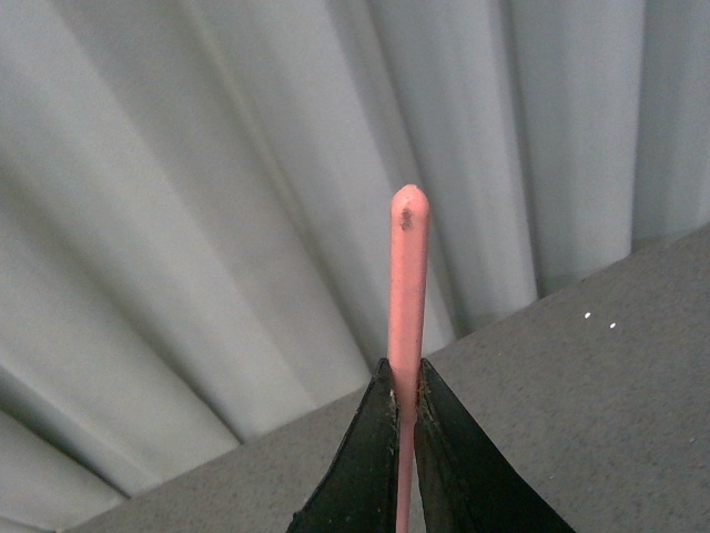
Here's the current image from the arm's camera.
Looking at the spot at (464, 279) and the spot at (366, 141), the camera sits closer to the spot at (366, 141).
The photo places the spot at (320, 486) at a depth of 6.3 cm.
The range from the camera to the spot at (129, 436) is 44.0 cm.
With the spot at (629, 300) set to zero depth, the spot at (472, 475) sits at -41.4 cm.
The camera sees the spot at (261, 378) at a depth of 46.9 cm.
